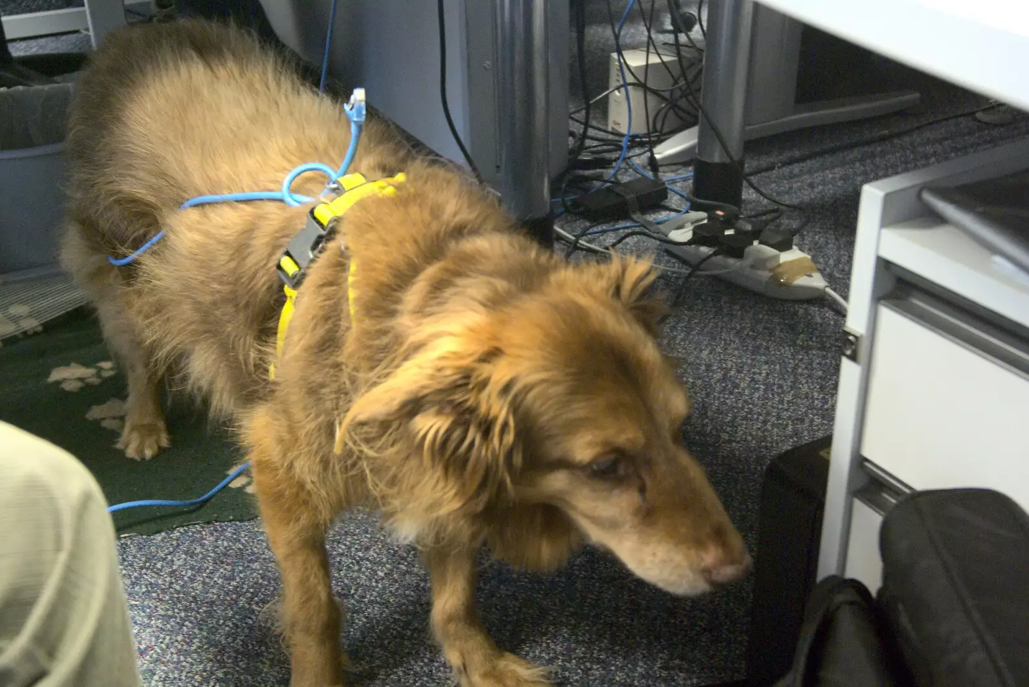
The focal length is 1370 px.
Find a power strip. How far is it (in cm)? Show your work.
Location: (751, 265)
Edges: (661, 226), (826, 288)
Size in pixels = sqrt((826 - 661)**2 + (288 - 226)**2) = 176 px
Physical size ~ 22.5 cm
Depth = focal length * physical size / size in pixels = 1370 * 22.5 / 176 = 175.1 cm
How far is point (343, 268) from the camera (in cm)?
114.5
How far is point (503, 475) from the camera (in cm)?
106.3
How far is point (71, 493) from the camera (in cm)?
78.8
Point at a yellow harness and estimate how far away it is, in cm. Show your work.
Location: (317, 243)
Edges: (267, 374), (363, 177)
Size in pixels = sqrt((363 - 267)**2 + (374 - 177)**2) = 219 px
Physical size ~ 18.9 cm
Depth = focal length * physical size / size in pixels = 1370 * 18.9 / 219 = 118.2 cm
